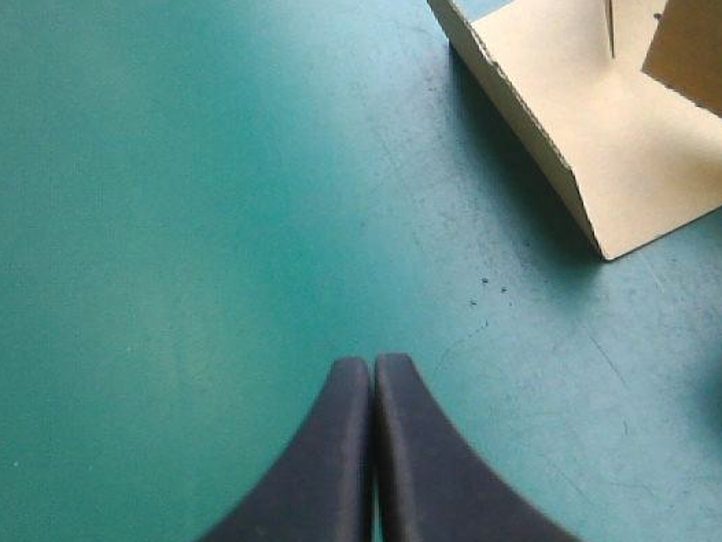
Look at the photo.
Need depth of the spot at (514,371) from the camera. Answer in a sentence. The depth of the spot at (514,371) is 33.8 centimetres.
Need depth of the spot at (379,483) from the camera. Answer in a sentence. The depth of the spot at (379,483) is 10.6 centimetres.
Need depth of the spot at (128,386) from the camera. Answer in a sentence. The depth of the spot at (128,386) is 39.6 centimetres.
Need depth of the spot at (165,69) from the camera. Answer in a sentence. The depth of the spot at (165,69) is 50.0 centimetres.
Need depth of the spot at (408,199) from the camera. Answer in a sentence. The depth of the spot at (408,199) is 39.5 centimetres.
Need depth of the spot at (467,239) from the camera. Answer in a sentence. The depth of the spot at (467,239) is 37.4 centimetres.
